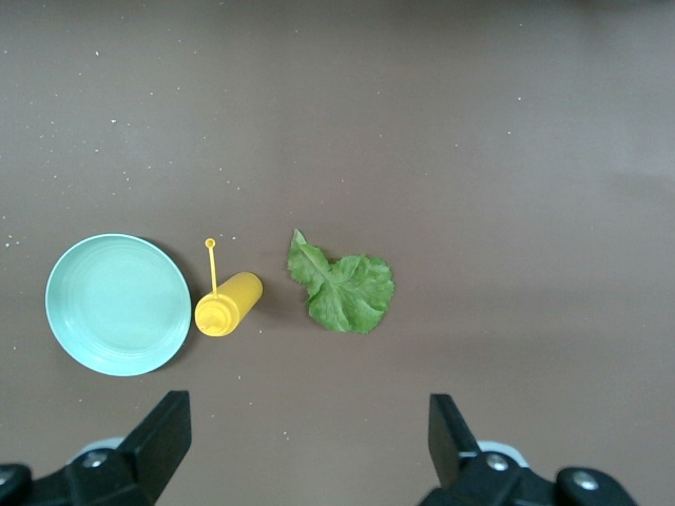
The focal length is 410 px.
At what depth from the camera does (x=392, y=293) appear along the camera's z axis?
57.1 cm

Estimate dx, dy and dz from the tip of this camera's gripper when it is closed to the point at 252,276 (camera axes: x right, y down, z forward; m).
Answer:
(-0.108, -0.030, 0.390)

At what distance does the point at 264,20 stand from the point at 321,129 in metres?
0.16

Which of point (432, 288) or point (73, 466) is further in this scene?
point (432, 288)

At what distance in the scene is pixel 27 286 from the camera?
0.57m

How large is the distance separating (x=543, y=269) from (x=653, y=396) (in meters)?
0.26

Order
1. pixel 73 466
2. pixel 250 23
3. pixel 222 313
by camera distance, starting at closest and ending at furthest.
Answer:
pixel 73 466 < pixel 222 313 < pixel 250 23

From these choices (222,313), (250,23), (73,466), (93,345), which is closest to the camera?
(73,466)

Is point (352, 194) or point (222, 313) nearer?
point (222, 313)

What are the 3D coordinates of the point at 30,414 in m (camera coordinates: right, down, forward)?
(-0.457, 0.236, 0.596)

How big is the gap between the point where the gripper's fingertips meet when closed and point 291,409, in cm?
46.6

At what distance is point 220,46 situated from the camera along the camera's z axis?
1.747ft

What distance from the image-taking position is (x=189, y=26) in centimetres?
52.9

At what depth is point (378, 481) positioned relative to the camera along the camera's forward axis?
608 millimetres

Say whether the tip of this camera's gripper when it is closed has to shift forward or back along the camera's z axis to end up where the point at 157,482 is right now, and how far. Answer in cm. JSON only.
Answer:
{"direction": "back", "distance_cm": 4.1}

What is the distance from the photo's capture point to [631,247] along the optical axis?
0.56 metres

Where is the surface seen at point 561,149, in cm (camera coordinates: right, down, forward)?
(29.9, -14.3, 54.8)

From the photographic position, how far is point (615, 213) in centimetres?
55.9

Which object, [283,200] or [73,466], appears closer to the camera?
[73,466]

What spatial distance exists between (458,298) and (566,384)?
0.680ft

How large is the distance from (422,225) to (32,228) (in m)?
0.54

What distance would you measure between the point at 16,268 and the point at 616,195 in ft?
2.76

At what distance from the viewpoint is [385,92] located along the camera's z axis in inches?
21.23

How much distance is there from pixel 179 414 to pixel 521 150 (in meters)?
0.54

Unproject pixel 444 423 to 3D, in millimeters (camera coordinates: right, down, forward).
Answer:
(32, 52, 125)

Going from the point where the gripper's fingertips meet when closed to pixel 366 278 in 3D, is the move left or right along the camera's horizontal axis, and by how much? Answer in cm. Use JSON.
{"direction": "right", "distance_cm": 4.7}

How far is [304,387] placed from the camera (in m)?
0.59
